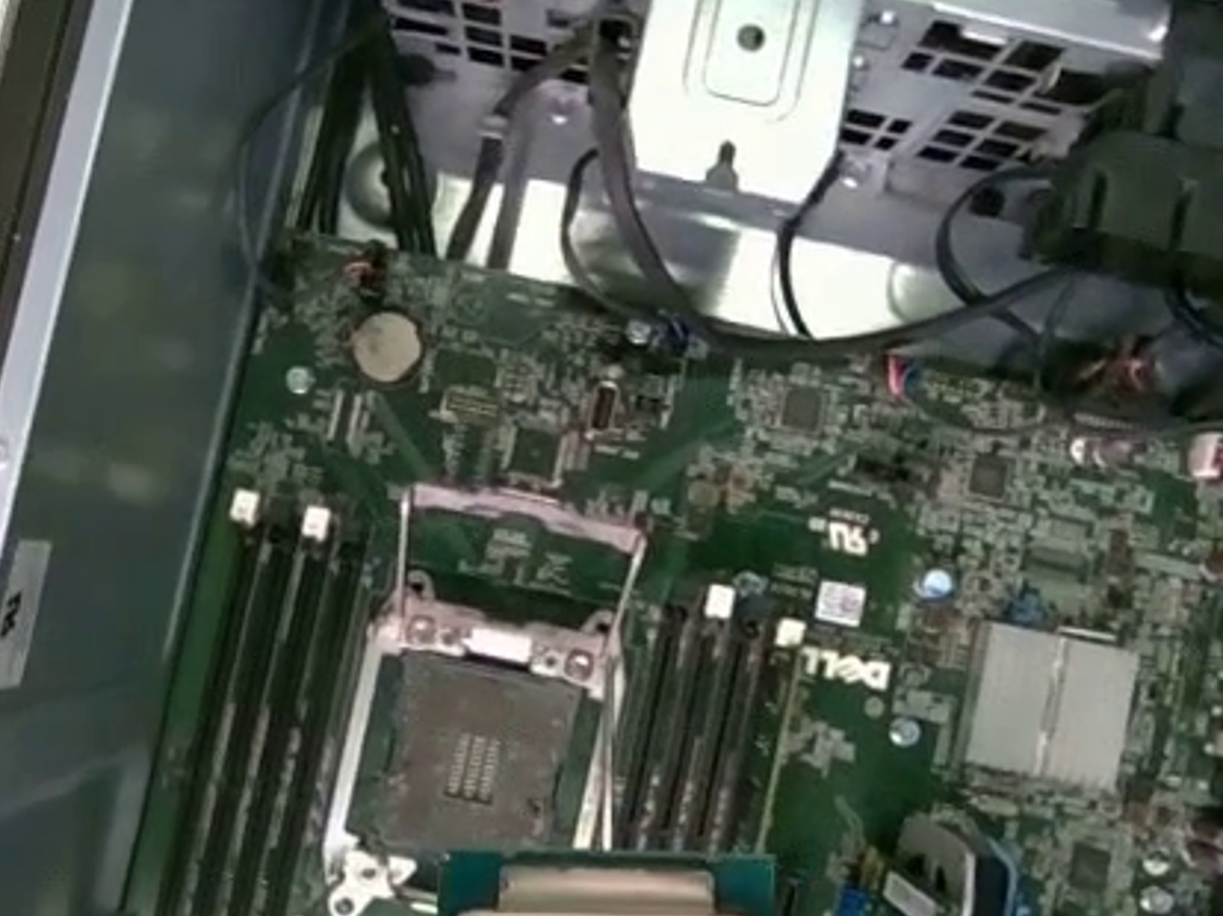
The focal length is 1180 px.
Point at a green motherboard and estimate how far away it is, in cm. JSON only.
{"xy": [562, 577], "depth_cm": 34.4}
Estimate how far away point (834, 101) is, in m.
0.268
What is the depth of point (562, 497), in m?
0.345
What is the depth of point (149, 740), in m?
0.336
